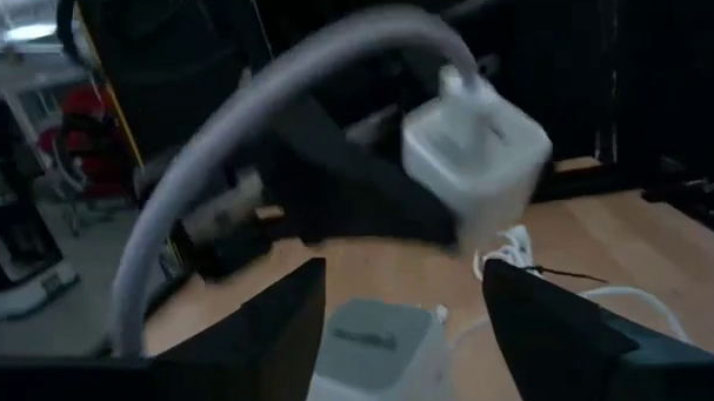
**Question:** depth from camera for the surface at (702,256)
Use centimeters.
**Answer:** 39.5

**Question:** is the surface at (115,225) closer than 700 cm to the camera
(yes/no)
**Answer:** Yes.

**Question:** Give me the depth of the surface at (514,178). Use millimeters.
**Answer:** 97

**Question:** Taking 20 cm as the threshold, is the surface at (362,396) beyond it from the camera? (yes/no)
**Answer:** No.

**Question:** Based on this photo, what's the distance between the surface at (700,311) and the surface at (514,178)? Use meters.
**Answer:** 0.370

